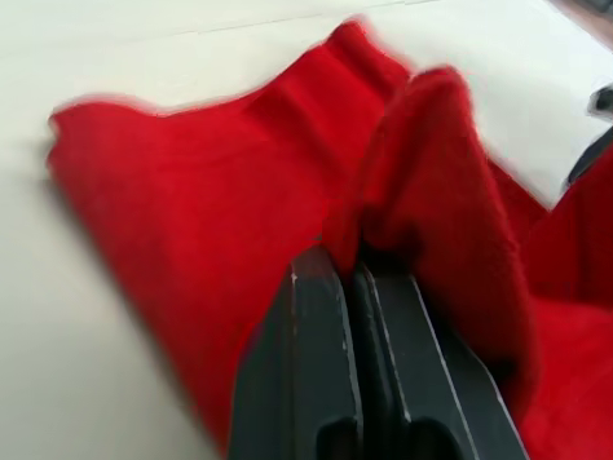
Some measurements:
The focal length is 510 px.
Range to point x=366, y=331, in cm?
6.7
Looking at this photo, what's the depth of point x=135, y=178, in cm?
12.9
Could you check if point x=512, y=290 is closer to the camera than 4.9 cm? (Y/N)
N
distance point x=135, y=178 and point x=497, y=366
[cm]
9.8
Which is nearer in depth, point x=497, y=366 or point x=308, y=67?
point x=497, y=366
Point x=442, y=127 is how far from the camera, in cm?
6.9
How far is point x=308, y=67 from point x=512, y=290, in cm?
14.7
How far does the camera sit from point x=408, y=239, in cm?
7.2
